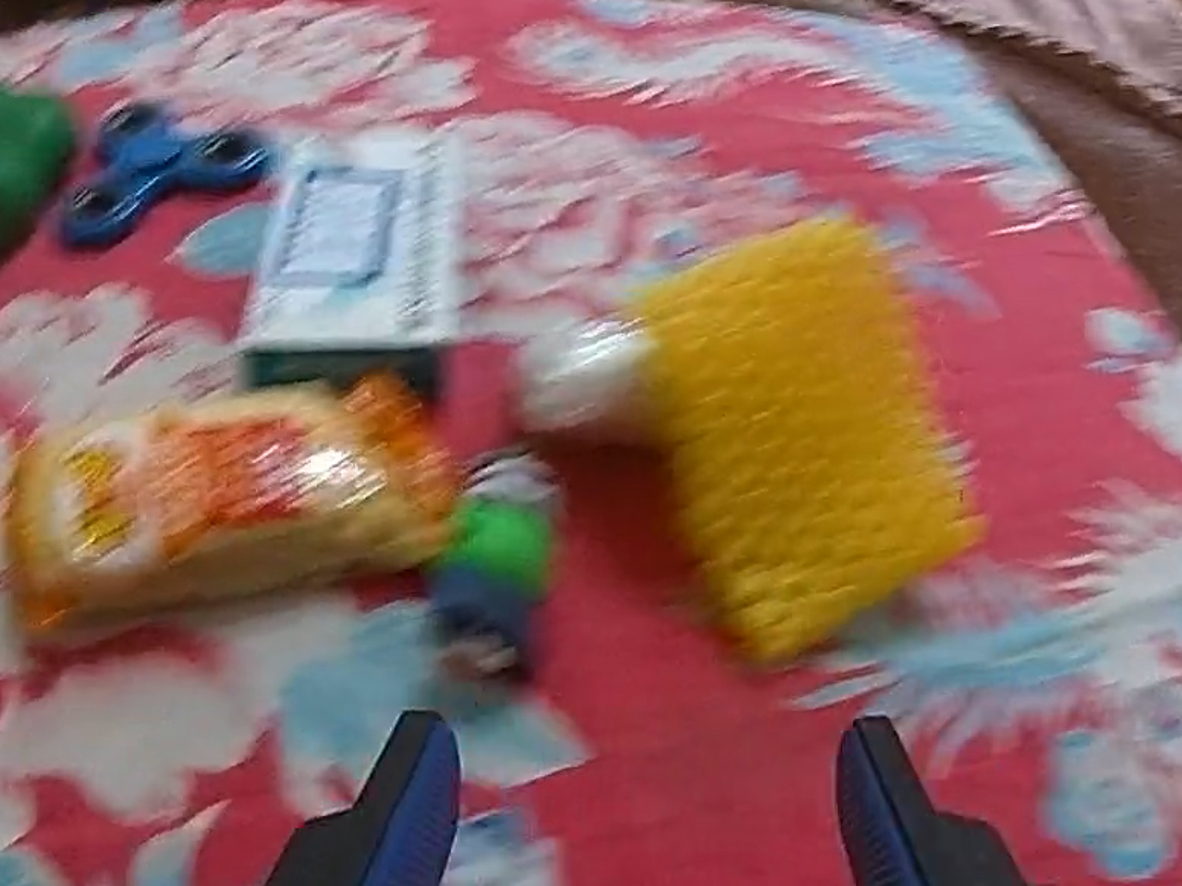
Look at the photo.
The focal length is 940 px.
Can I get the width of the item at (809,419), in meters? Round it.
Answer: roughly 0.06 m
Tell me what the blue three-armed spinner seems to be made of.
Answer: It seems to be made of plastic.
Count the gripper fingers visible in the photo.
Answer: Two fingers
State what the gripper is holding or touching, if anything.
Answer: The gripper isn't holding anything; its jaws are open and empty.
